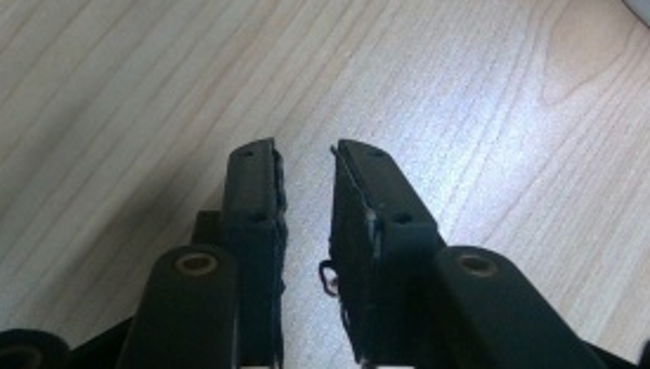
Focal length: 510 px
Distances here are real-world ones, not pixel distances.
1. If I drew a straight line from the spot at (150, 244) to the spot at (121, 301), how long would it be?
Approximately 1.5 centimetres.
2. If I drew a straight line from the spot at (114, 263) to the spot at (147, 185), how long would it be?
Approximately 2.1 centimetres.
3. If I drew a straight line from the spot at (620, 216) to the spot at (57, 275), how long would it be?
Approximately 15.4 centimetres.
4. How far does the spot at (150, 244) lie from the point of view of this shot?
Approximately 12.4 centimetres.
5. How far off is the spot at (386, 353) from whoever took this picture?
Approximately 8.4 centimetres.
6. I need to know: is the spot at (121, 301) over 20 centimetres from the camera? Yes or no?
No.
